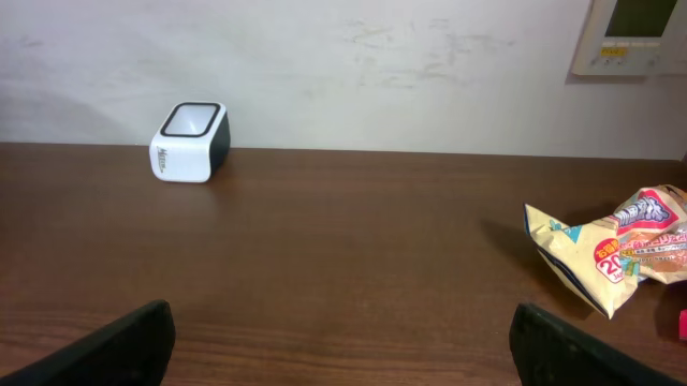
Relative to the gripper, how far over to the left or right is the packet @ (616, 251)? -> right 240 mm
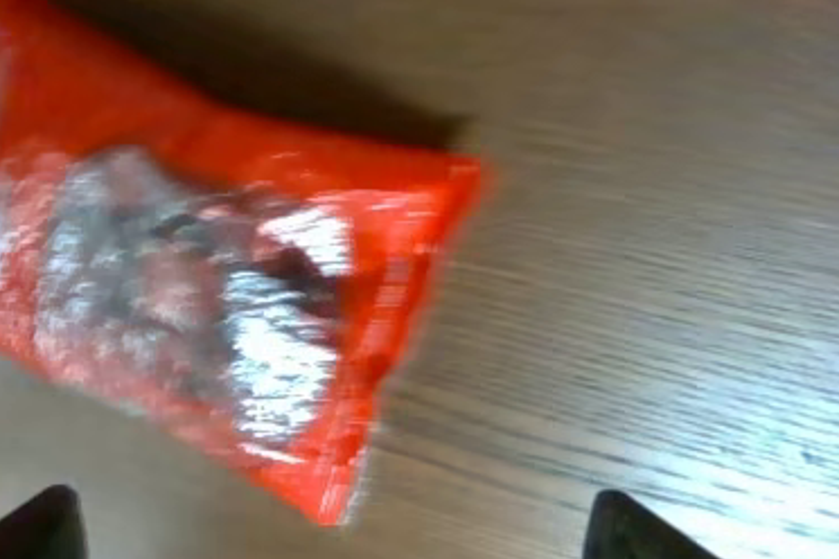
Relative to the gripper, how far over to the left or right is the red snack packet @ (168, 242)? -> left 37 mm
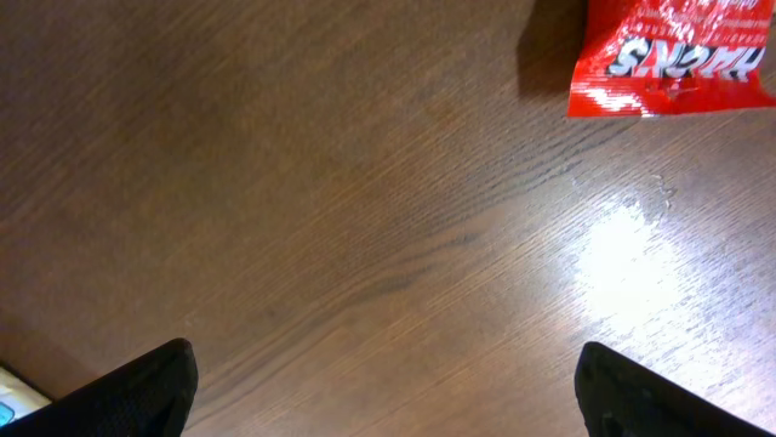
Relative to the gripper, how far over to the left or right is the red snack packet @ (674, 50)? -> right 145 mm
